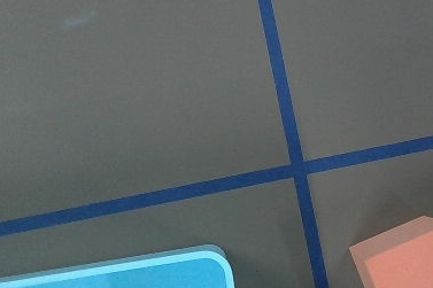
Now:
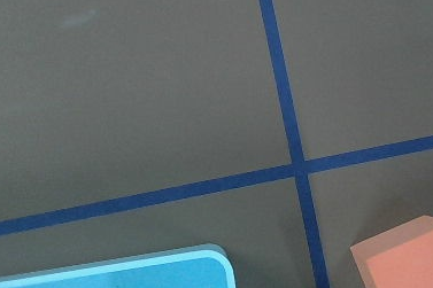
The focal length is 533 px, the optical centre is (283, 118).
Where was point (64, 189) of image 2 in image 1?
[64, 190]
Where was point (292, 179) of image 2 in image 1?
[291, 180]
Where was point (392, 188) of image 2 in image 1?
[391, 189]
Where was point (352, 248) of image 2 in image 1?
[351, 249]
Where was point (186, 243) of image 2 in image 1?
[185, 244]
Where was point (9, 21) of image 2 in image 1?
[9, 22]
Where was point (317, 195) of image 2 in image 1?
[316, 196]
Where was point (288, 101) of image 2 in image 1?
[287, 102]
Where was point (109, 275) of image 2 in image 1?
[109, 276]
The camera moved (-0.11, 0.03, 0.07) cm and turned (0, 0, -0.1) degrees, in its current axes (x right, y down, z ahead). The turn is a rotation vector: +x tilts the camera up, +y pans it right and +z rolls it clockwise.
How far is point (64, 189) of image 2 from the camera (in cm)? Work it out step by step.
In image 1: (64, 190)
Lens distortion: small
Corrected for the turn = (64, 190) rotated by (0, 0, 0.1) degrees = (64, 190)
Parallax in y = 190 - 189 = 1 px, too small to triangulate
Depth by eye: about 39.2 cm
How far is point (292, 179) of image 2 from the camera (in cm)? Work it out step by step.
In image 1: (291, 180)
Lens distortion: small
Corrected for the turn = (291, 180) rotated by (0, 0, 0.1) degrees = (291, 180)
Parallax in x = 291 - 292 = -1 px, too small to triangulate
Depth by eye: about 40.2 cm
